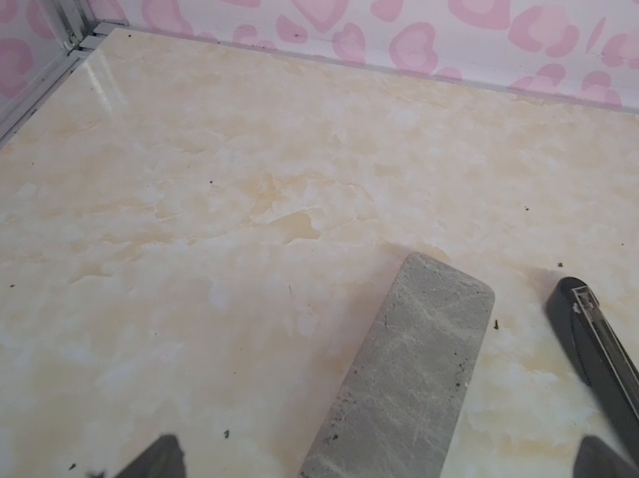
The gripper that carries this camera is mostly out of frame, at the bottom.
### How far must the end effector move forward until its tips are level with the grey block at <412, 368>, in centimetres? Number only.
12

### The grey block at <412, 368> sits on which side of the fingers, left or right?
right

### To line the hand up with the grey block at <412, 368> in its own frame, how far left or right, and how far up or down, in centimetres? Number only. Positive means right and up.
(2, -9)

